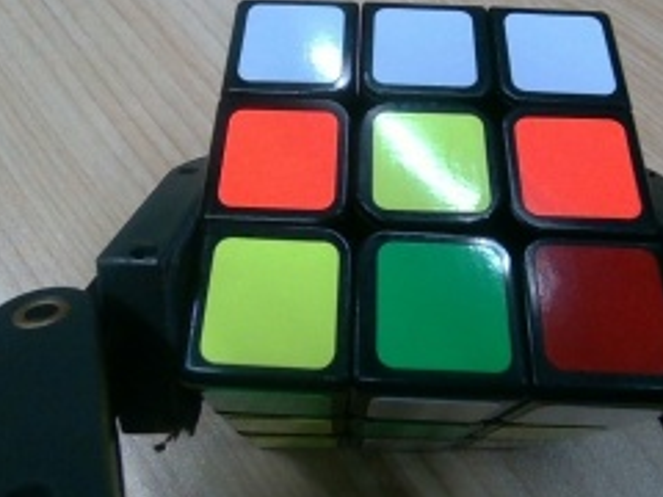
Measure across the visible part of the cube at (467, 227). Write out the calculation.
True size ≈ 5.0 cm
Opposite edges: (206, 221), (659, 232)
Size in the image = √((659 - 206)² + (232 - 221)²) = 453 px
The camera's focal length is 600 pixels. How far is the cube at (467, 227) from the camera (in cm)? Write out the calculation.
Depth = focal length × true size / size in the image = 600 × 5.0 / 453 = 6.6 cm
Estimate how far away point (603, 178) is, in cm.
6.8
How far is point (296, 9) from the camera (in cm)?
8.2
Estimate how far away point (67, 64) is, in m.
0.15
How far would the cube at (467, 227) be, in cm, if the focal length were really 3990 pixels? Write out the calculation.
Depth = focal length × true size / size in the image = 3990 × 5.0 / 453 = 44.0 cm
